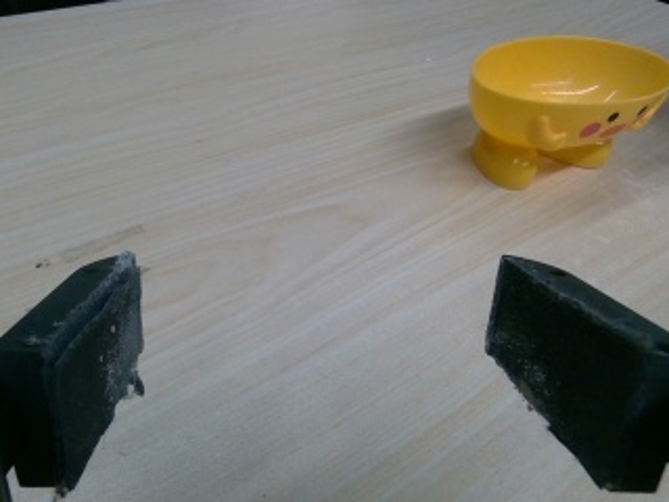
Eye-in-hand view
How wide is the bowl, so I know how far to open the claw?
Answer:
about 3.8 in
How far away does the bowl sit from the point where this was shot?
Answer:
about 11.4 in
